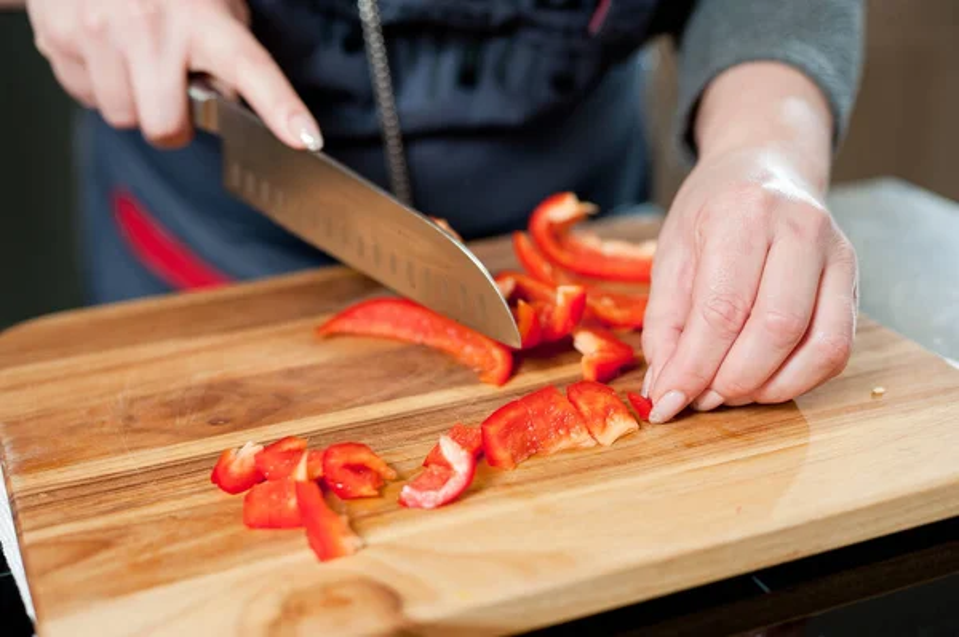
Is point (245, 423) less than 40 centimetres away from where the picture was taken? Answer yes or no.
no
